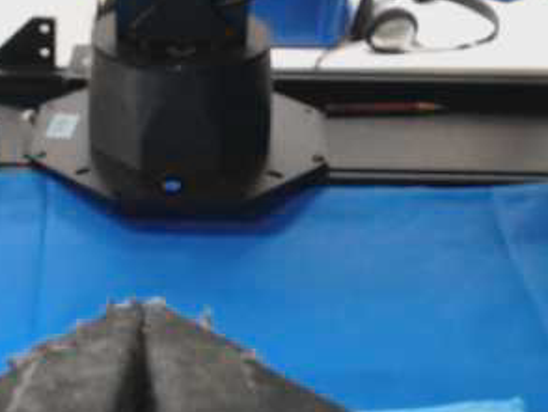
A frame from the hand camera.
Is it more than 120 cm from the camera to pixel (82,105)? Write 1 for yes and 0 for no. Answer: 0
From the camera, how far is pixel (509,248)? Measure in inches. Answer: It's 30.5 in away.
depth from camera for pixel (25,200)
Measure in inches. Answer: Around 31.1 in.
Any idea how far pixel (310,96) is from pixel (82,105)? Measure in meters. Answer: Estimated: 0.185 m.
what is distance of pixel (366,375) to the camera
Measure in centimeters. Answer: It's 64.1 cm away.
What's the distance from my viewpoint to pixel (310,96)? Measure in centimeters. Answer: 95.6 cm.
